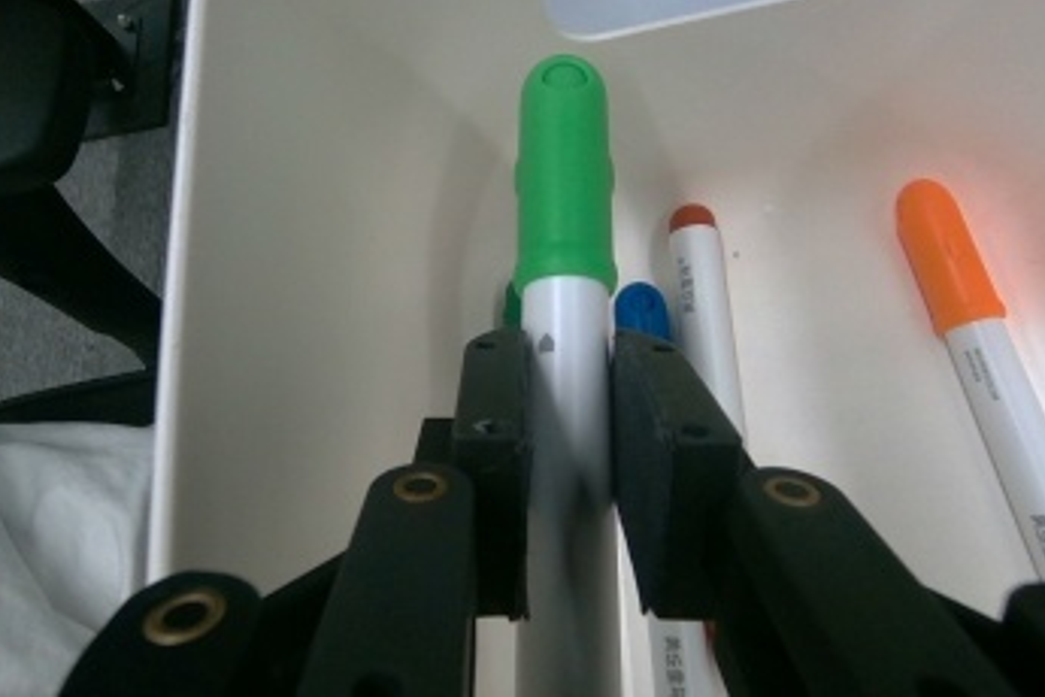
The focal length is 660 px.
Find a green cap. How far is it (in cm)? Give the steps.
Location: (561, 183)
Edges: (516, 174), (613, 174)
Size in pixels = 613 − 516 = 97 px
True size ≈ 1.8 cm
Depth = focal length × true size ÷ size in pixels = 660 × 1.8 ÷ 97 = 12.2 cm
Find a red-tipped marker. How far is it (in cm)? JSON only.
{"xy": [698, 274], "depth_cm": 20.0}
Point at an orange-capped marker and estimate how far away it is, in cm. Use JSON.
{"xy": [946, 253], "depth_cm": 18.8}
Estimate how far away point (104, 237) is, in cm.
110.0
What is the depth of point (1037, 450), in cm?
17.0
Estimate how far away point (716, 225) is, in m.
0.21
